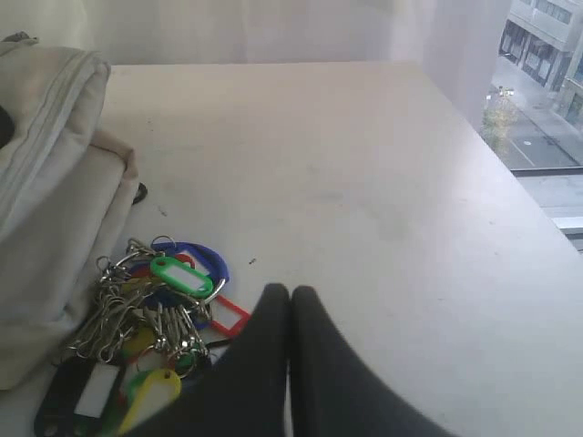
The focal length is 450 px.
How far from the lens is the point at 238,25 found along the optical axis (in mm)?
724

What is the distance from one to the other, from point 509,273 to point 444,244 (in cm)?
5.1

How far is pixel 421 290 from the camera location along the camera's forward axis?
32.9cm

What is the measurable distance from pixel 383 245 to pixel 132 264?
0.196 meters

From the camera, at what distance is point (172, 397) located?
25.3 centimetres

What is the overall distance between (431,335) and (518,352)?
0.054 metres

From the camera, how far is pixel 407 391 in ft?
0.879

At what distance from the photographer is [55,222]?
1.046ft

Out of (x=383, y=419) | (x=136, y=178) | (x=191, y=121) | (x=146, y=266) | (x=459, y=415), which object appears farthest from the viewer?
(x=191, y=121)

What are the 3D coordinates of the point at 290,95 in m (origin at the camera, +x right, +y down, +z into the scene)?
(0.000, -0.139, 0.598)

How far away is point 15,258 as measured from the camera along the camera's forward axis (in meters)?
0.285

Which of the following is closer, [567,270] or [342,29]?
[567,270]

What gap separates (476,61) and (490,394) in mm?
649

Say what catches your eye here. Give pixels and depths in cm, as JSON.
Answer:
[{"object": "key tags", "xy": [154, 315], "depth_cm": 28.5}]

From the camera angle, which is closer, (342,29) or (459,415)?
(459,415)

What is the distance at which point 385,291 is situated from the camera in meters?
0.328

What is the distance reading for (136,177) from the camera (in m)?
0.418

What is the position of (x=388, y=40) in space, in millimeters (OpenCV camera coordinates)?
(164, -266, 755)
